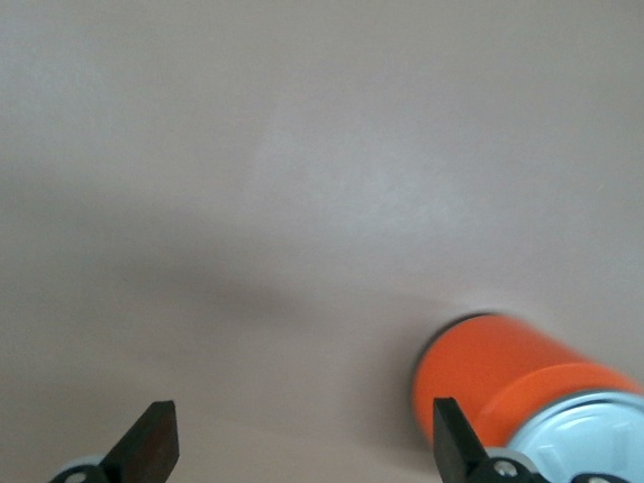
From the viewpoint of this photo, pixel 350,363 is 507 mm away.
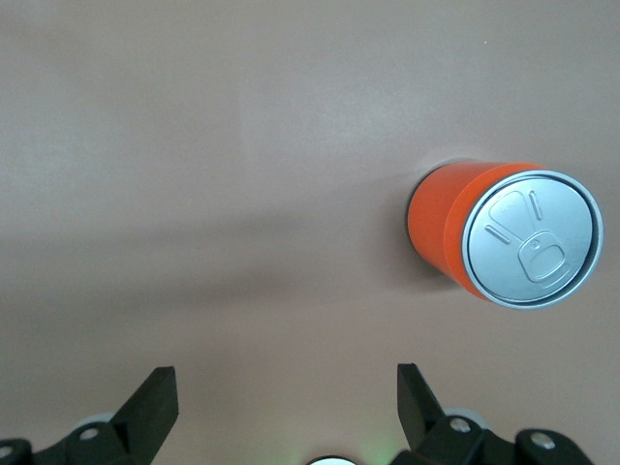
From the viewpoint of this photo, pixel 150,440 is 125 mm away.
